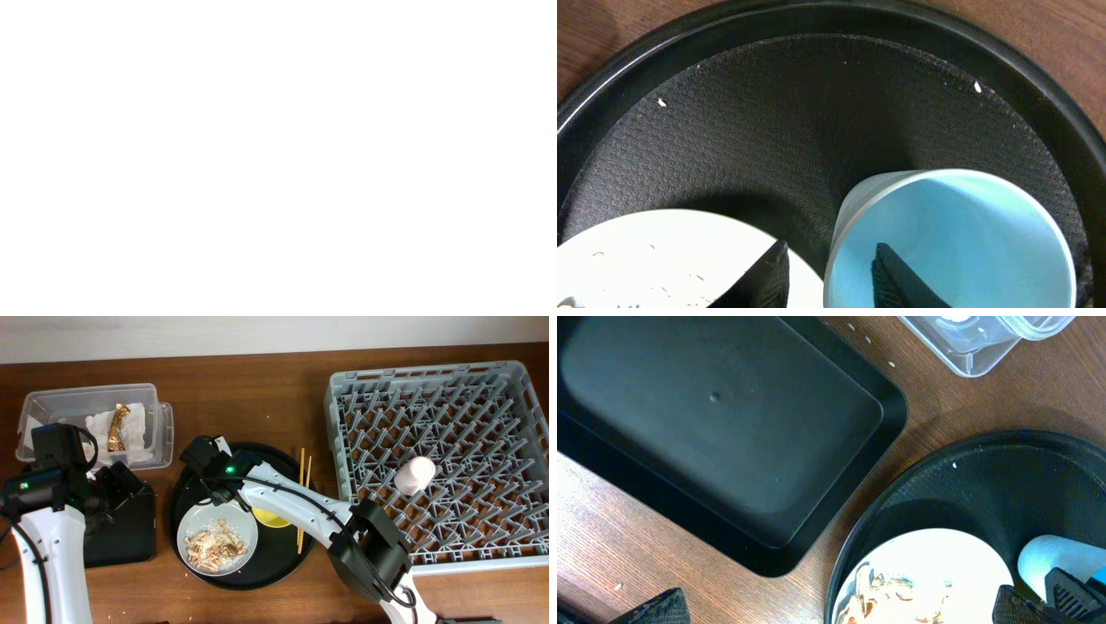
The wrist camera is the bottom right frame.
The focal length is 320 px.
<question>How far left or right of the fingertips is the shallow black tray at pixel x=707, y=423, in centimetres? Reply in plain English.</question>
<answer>The lateral move that lines the hand up with the shallow black tray at pixel x=707, y=423 is 11.6 centimeters left.</answer>
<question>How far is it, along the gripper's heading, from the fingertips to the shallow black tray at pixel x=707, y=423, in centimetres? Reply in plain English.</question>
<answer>Along the gripper's pointing direction, the shallow black tray at pixel x=707, y=423 lies ahead of the fingertips by 19.5 centimeters.</answer>
